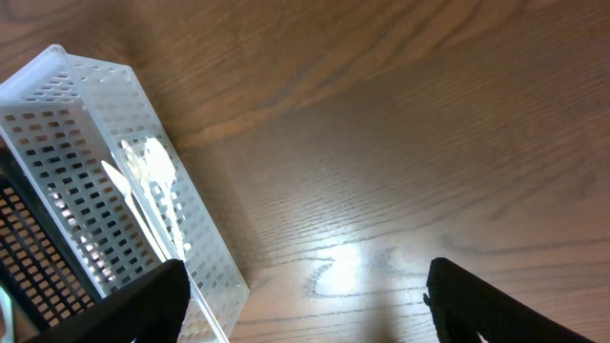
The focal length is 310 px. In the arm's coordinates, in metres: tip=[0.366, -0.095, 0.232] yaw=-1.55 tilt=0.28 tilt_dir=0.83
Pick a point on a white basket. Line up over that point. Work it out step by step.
White basket: pixel (79, 120)
Going straight down, the gripper lands at: (351, 151)
Error right in the image ≈ -0.340 m
Error up in the image ≈ 0.027 m
Image right, in the arm's axes = (cos(yaw), sin(yaw)) = (cos(-1.55), sin(-1.55)) = (0.021, -1.000)
Image up, in the arm's axes = (-sin(yaw), cos(yaw)) = (1.000, 0.021)
Move = error right * image right + error up * image up = -0.340 * (0.021, -1.000) + 0.027 * (1.000, 0.021) = (0.020, 0.341) m
New position = tip + move = (0.366, -0.095) + (0.020, 0.341) = (0.386, 0.246) m
Distance to move = sqrt(0.020^2 + 0.341^2) = 0.342 m
Lined up to begin with (within 0.02 m)? 0.342 >= 0.02, so no
